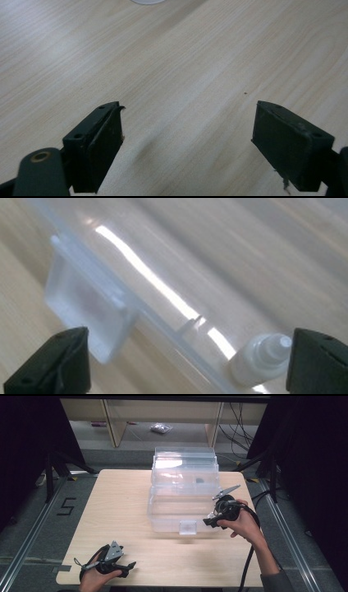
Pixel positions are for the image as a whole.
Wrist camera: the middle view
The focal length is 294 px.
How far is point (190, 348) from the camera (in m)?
0.25
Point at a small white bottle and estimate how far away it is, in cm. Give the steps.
Pixel: (261, 359)
Opposite edges: (254, 338), (270, 380)
Span in pixels = √((270 − 254)² + (380 − 338)²) = 45 px
Real span ≈ 2.8 cm
Depth = focal length × real span ÷ span in pixels = 294 × 2.8 ÷ 45 = 18.3 cm
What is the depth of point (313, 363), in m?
0.09
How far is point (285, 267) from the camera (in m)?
0.27
